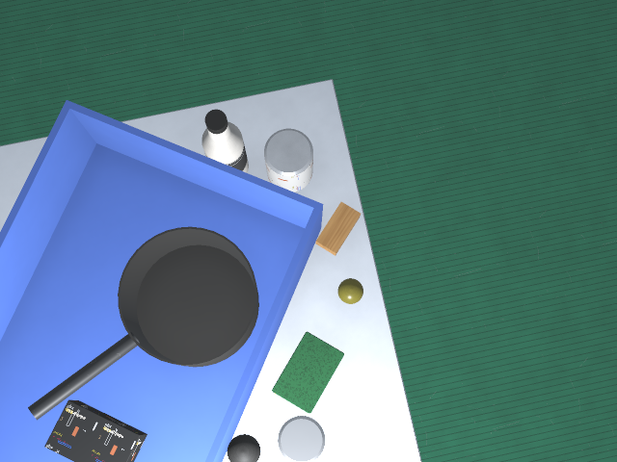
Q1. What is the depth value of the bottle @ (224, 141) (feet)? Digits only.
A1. 4.1

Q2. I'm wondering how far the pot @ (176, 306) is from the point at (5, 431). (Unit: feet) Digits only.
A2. 1.0

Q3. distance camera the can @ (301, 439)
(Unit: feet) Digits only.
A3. 4.0

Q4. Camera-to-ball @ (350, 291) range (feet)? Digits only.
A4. 4.4

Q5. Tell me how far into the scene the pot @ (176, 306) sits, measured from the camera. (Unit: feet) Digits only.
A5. 4.5

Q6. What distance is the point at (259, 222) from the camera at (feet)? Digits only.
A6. 4.6

